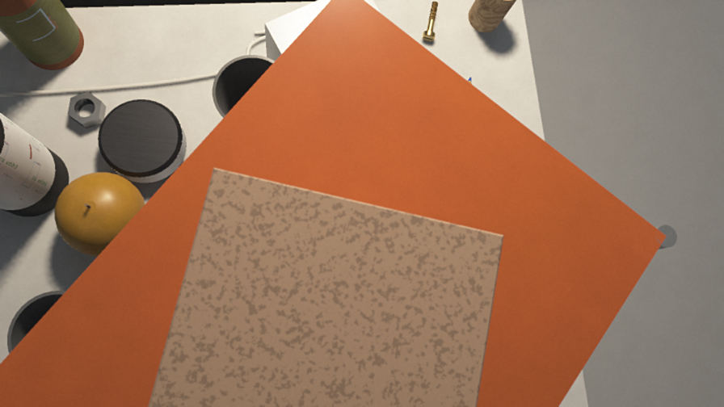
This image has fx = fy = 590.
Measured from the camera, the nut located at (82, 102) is 641 mm away.
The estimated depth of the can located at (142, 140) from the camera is 616 mm.
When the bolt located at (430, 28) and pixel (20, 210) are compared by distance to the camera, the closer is pixel (20, 210).
